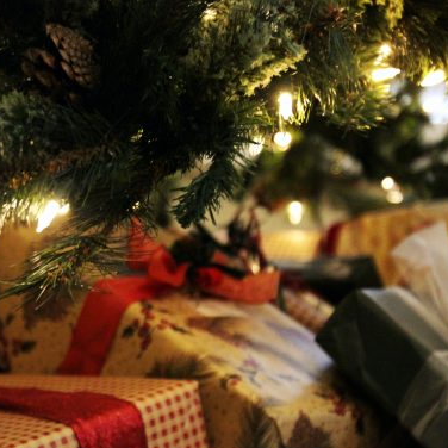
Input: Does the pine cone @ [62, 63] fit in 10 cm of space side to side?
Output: Yes.
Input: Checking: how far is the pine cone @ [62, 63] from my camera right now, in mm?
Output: About 1029 mm.
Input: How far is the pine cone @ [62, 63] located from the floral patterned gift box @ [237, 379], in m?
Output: About 0.416 m.
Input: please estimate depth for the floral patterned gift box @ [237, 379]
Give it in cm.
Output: About 132.2 cm.
